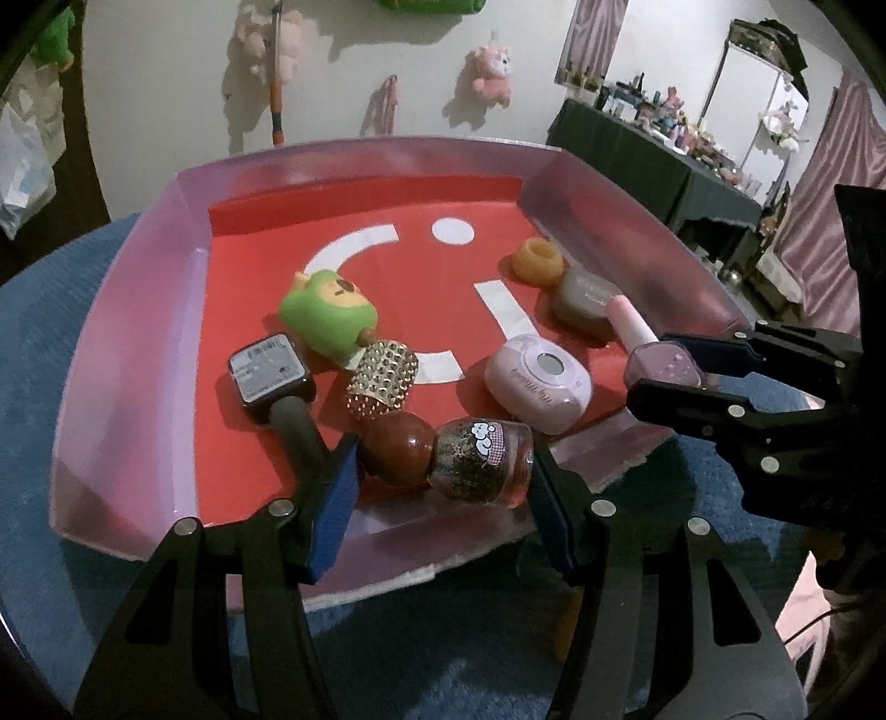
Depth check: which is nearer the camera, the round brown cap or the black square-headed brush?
the round brown cap
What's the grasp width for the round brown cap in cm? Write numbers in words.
two centimetres
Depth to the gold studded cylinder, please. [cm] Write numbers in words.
thirteen centimetres
